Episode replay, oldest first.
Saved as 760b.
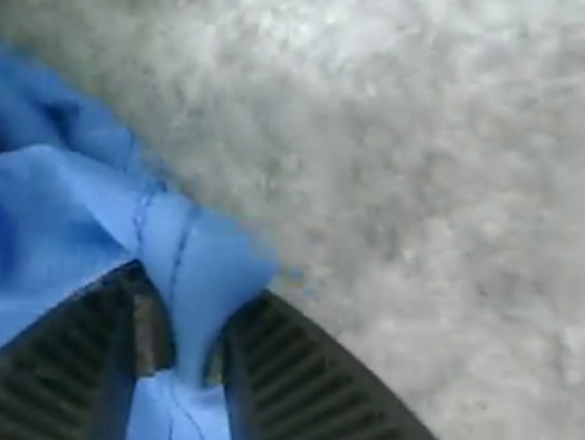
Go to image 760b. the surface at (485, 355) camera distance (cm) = 16
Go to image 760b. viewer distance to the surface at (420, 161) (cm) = 14
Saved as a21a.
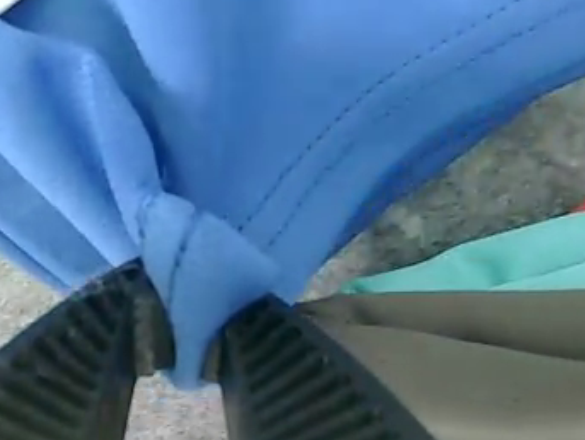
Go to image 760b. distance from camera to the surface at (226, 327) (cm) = 12
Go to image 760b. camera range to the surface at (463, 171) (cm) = 14
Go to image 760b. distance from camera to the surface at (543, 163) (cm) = 13
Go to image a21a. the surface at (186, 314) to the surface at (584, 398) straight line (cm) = 7
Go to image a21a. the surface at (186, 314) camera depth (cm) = 12
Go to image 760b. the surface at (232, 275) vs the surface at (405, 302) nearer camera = surface at (232, 275)
